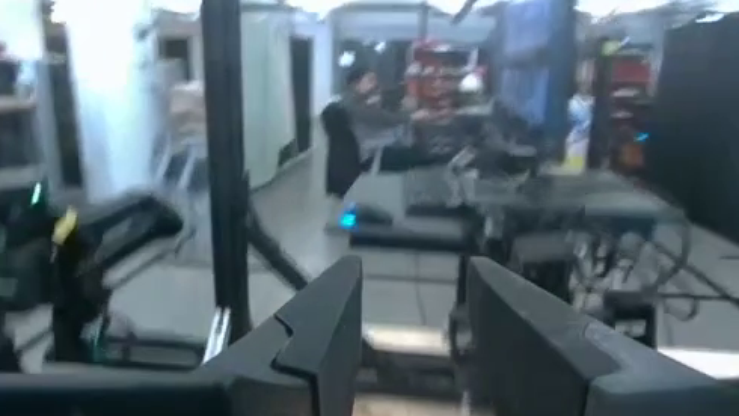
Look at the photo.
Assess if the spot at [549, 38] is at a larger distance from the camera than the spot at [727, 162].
No
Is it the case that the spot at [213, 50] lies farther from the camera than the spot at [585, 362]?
Yes
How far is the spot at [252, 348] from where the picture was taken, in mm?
About 65 mm
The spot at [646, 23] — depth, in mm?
About 4256 mm
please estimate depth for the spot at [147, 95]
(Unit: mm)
About 4044 mm
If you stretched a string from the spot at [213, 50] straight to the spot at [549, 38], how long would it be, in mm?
About 733 mm
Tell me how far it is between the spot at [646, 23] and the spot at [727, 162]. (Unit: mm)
About 1411 mm
